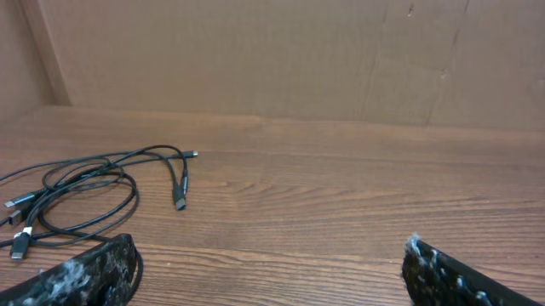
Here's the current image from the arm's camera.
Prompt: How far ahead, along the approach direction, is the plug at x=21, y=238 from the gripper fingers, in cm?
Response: about 15 cm

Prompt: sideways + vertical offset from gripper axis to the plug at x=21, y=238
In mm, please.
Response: left 262 mm / down 133 mm

